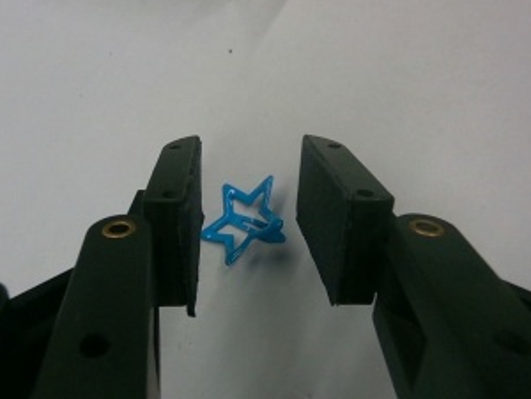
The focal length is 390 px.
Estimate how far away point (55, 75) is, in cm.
18.6
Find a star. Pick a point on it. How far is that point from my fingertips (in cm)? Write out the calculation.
Where the fingertips would meet: pixel (259, 193), depth ≈ 11.2 cm
Star: pixel (262, 229), depth ≈ 12.3 cm
Ahead = object depth - fingertip depth = 12.3 - 11.2 = 1.1 cm
Right of the fingertips ≈ 0.2 cm
Down from the fingertips ≈ 1.2 cm
Straight-line distance = √(ahead² + right² + down²) = √(1.1² + 0.2² + 1.2²) = 1.6 cm
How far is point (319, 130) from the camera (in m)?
0.14
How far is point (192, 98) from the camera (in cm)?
15.7
